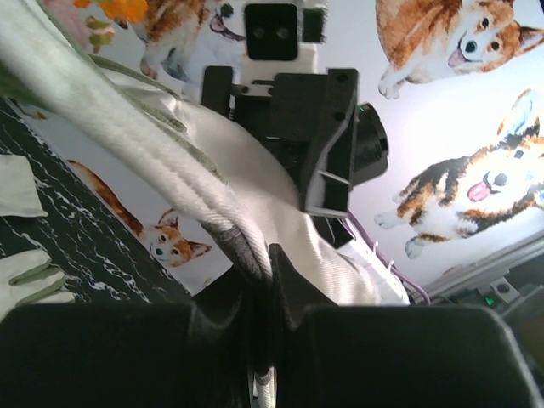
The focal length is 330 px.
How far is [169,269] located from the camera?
2.917ft

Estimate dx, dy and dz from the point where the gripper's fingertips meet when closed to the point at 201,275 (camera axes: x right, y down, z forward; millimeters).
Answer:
(-170, 166, 743)

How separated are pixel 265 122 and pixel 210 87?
0.155 feet

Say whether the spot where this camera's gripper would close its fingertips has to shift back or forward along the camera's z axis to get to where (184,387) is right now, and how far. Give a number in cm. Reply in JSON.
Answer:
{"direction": "back", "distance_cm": 11.4}

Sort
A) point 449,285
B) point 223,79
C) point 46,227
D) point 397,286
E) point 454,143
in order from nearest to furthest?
point 223,79 → point 397,286 → point 46,227 → point 454,143 → point 449,285

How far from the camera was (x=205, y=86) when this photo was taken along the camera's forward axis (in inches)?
9.11

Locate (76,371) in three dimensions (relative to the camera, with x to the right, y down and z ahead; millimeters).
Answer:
(-17, 15, 30)

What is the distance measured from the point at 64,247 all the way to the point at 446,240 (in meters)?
0.82

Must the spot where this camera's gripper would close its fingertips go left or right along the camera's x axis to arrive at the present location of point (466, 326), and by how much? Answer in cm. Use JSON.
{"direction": "right", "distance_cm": 2.0}

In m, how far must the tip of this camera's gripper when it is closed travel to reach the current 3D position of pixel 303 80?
0.14

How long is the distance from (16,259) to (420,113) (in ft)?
2.54

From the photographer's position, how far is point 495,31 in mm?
620

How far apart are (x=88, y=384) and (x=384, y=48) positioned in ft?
2.42

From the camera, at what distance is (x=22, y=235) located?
536 millimetres

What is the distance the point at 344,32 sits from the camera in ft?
2.10

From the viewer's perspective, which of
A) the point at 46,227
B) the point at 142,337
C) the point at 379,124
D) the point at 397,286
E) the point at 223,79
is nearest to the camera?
the point at 142,337

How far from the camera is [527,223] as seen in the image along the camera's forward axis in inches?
29.92

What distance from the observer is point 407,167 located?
731 millimetres

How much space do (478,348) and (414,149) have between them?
2.493 feet

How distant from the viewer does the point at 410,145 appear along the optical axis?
712mm

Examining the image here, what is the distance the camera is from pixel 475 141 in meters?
0.70

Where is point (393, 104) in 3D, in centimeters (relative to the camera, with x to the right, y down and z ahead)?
(26.3, -21.0, 68.3)

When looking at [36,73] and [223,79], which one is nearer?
[36,73]

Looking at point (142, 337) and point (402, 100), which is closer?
point (142, 337)

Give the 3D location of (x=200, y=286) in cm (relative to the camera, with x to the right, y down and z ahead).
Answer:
(-17.7, 21.5, 90.5)

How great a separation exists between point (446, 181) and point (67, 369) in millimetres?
825

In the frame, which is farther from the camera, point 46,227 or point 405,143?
point 405,143
